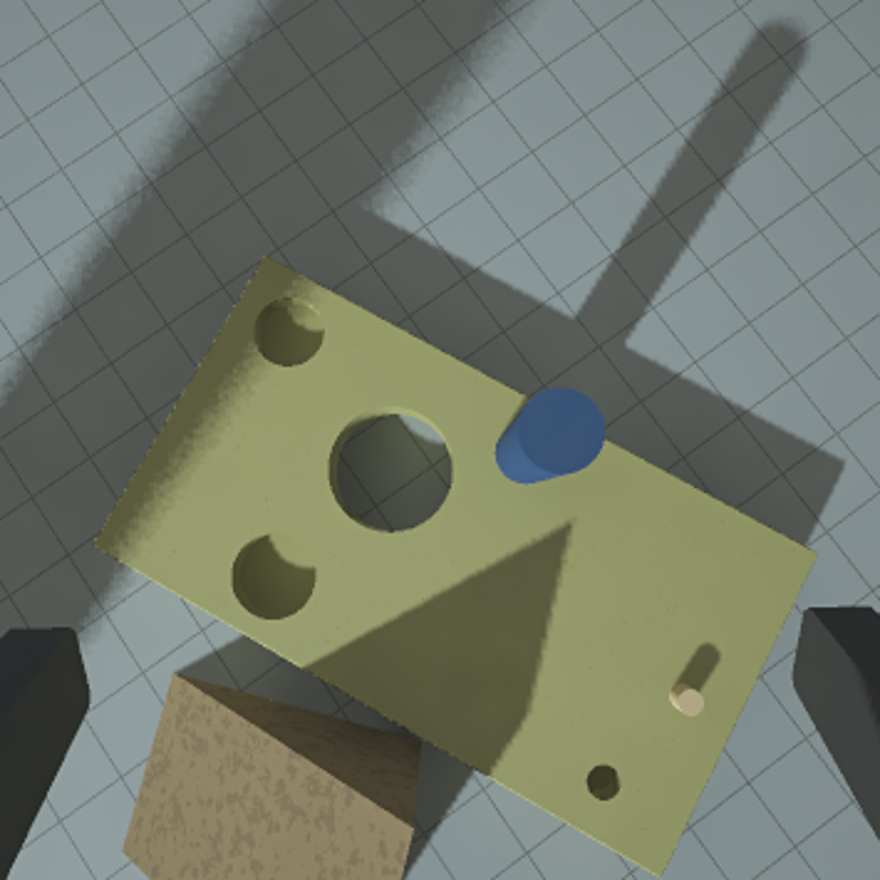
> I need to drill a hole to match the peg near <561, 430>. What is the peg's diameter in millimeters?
18 millimetres
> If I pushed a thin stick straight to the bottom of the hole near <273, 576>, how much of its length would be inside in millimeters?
10 millimetres
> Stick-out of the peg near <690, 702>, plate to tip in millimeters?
8 millimetres
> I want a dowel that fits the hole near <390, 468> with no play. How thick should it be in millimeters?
37 millimetres
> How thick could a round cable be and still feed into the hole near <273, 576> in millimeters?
25 millimetres
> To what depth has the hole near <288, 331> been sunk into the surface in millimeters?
9 millimetres
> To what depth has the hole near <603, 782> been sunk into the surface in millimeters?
9 millimetres
